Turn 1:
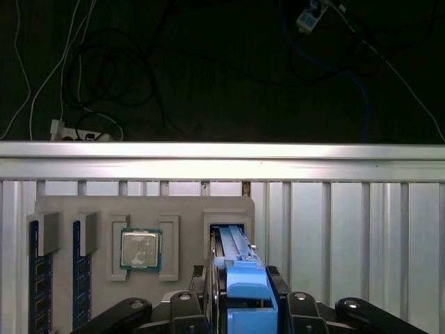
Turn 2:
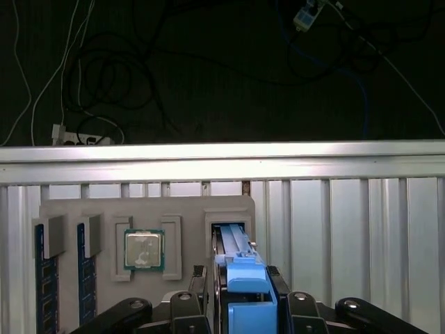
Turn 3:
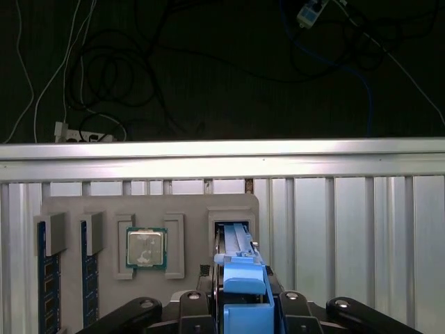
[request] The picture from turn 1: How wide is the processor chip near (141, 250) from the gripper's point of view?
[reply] 3.6 centimeters.
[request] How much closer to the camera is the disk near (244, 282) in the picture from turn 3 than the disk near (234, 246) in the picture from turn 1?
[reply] 4.8 centimeters.
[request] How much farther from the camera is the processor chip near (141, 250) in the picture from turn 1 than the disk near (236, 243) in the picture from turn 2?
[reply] 6.8 centimeters.
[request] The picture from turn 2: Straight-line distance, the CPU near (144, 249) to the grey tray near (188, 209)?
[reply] 5.4 centimeters.
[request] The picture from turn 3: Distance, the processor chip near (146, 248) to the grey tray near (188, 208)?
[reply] 5.2 centimeters.
